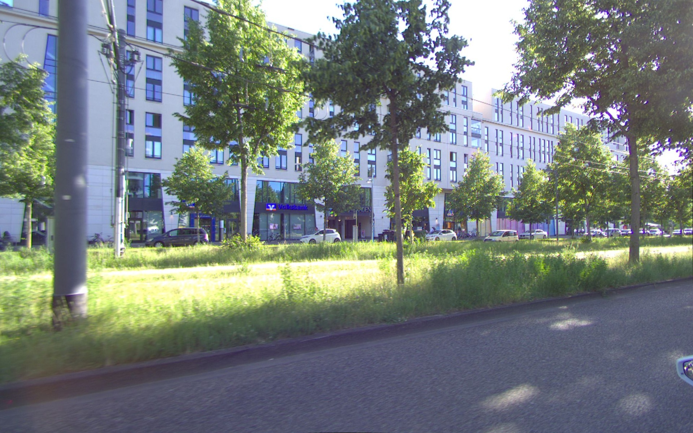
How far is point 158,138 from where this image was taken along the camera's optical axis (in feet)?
120

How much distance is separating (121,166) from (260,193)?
40675mm

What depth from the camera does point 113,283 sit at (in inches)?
314

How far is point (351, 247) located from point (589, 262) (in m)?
10.0

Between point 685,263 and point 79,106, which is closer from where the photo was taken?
point 79,106

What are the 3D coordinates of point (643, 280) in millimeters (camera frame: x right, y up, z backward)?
(7236, -1458, -8744)

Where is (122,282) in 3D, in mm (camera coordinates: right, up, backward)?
(-5152, -1393, -8092)

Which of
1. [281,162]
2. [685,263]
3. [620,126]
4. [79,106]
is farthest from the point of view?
[281,162]

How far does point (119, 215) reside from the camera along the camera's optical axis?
13.6m

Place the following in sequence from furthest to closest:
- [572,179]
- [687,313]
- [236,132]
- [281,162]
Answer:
[281,162], [572,179], [236,132], [687,313]

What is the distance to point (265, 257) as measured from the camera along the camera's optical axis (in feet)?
47.3

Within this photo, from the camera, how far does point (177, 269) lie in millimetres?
9906

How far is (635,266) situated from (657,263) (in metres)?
1.76

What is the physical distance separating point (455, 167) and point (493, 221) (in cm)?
1408

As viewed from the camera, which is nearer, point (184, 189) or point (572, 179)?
point (184, 189)

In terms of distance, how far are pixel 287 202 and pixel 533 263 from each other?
37874mm

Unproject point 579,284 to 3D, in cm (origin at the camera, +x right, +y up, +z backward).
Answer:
(488, -133, -754)

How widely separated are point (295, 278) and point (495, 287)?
358cm

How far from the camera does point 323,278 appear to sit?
22.0 ft

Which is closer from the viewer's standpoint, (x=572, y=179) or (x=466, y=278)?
(x=466, y=278)

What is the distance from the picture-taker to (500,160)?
64.3m

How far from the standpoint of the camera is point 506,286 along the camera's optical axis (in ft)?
20.8

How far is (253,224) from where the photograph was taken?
41.8 metres
